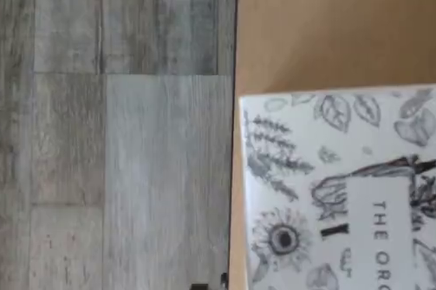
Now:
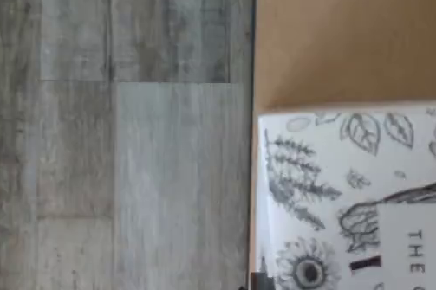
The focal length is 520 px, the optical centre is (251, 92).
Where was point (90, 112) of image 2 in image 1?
[82, 103]
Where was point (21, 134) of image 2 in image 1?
[15, 124]
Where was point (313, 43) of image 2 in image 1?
[293, 34]
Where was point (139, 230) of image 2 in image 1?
[129, 218]
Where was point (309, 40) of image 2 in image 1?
[289, 30]
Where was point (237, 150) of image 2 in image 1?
[225, 140]
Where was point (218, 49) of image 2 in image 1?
[207, 42]
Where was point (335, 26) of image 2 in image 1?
[315, 17]
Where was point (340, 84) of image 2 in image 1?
[319, 73]
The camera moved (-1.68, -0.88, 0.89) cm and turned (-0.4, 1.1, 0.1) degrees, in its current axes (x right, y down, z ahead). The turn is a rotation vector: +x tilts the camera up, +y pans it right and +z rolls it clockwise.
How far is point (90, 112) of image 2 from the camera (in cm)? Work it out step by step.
Same point in image 1: (82, 103)
Lens distortion: small
Corrected for the turn = (82, 103) rotated by (0.4, -1.1, -0.1) degrees = (71, 100)
Shift in x = 71 - 90 = -19 px
Pixels from centre = 71 - 251 = -180 px
Depth = (focal length × move right - pixels from centre × move ahead) / shift = (520 × (-1.68) - (-180) × 0.89) / (-19) = (-873.6 - (-160.2)) / (-19) = -713.4 / (-19) = 37.5 cm
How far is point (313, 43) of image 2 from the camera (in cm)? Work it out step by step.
Same point in image 1: (293, 34)
Lens distortion: small
Corrected for the turn = (293, 34) rotated by (0.4, -1.1, -0.1) degrees = (283, 30)
Shift in x = 283 - 313 = -30 px
Pixels from centre = 283 - 251 = 32 px
Depth = (focal length × move right - pixels from centre × move ahead) / shift = (520 × (-1.68) - 32 × 0.89) / (-30) = (-873.6 - 28.48) / (-30) = -902.08 / (-30) = 30.1 cm
